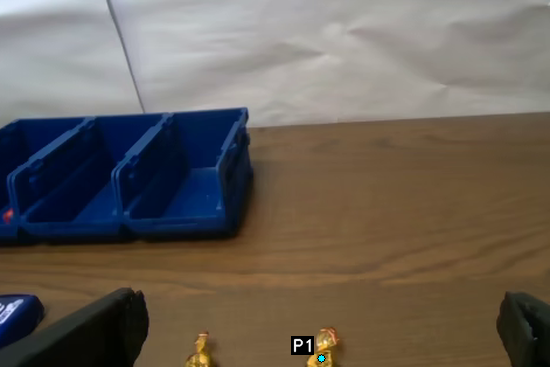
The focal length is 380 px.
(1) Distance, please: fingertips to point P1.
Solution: The gap from the gripper tips to point P1 is around 179 mm.
